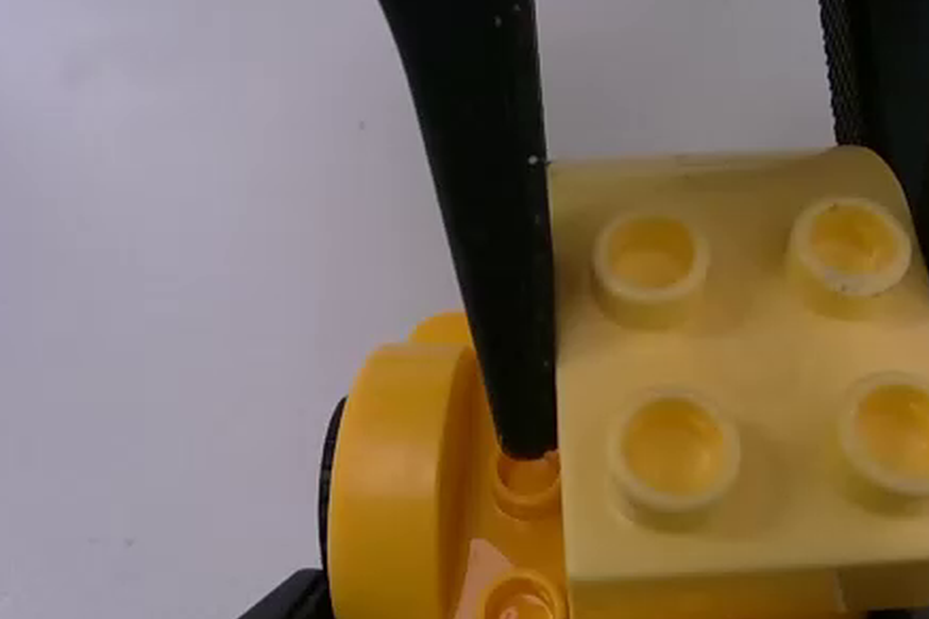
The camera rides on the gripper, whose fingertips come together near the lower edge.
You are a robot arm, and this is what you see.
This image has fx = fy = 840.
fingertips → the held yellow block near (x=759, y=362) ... 2 inches
